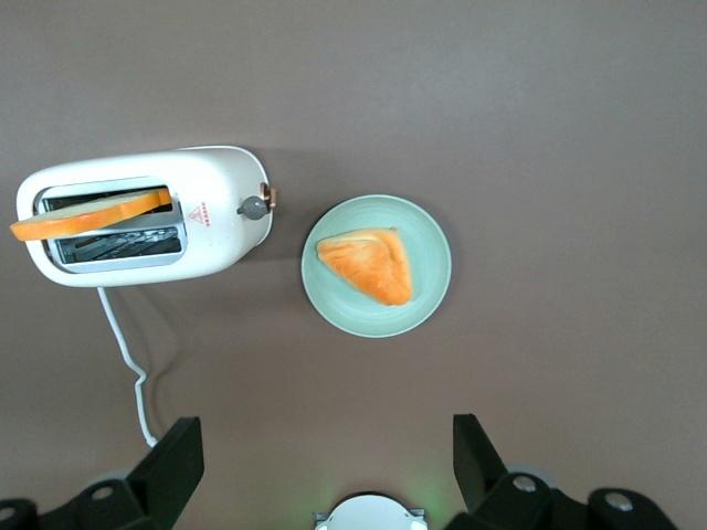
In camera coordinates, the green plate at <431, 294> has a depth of 23.2 inches.
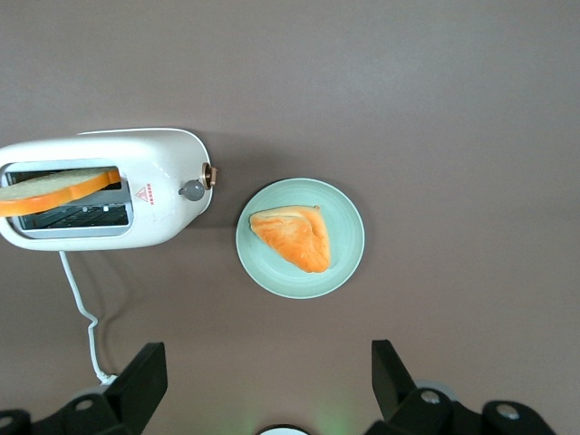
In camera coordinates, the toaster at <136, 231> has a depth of 15.6 inches.
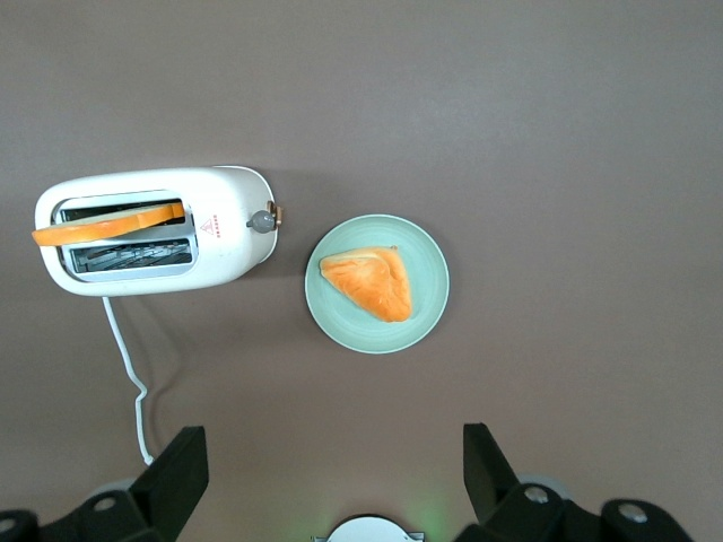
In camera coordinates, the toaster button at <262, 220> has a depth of 18.2 inches.
